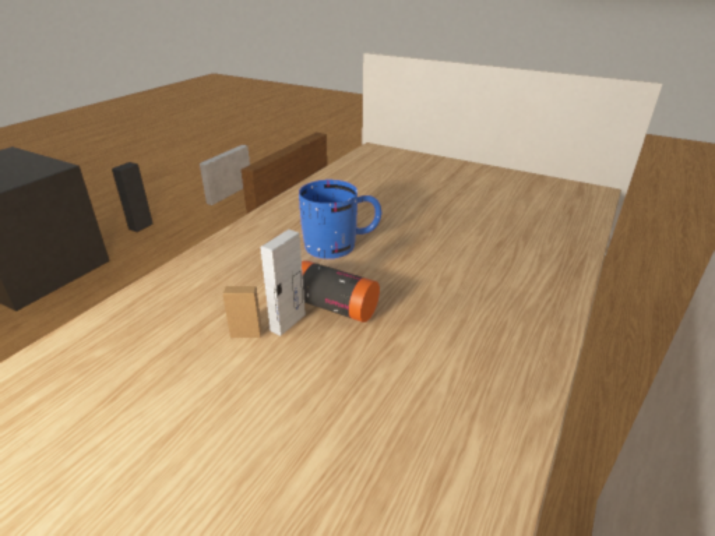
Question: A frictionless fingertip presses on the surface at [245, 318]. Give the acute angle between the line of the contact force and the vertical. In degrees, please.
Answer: 90°

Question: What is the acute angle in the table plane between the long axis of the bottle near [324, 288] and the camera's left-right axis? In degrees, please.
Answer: 28°

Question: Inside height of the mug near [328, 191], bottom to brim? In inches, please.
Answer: 3.5 inches

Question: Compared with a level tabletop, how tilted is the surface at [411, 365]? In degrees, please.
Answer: 0°

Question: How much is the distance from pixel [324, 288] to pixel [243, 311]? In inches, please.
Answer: 3.9 inches

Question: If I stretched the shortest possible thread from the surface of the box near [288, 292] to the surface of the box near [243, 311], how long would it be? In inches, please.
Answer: 0.4 inches

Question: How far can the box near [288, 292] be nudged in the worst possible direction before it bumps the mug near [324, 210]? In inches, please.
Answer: 5.0 inches

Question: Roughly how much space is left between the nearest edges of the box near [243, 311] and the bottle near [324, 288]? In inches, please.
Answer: 2.1 inches

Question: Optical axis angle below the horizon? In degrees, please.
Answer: 33°

